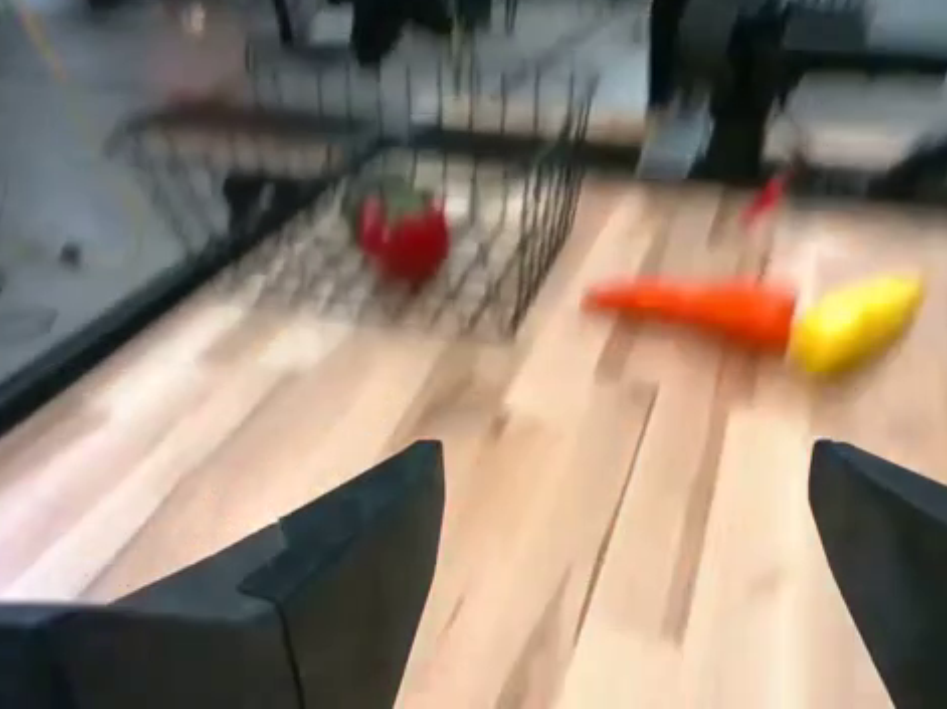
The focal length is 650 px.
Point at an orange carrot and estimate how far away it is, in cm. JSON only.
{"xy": [736, 308], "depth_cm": 41.7}
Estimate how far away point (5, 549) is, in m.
0.319
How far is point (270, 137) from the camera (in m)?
2.949
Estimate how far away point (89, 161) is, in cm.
288.0
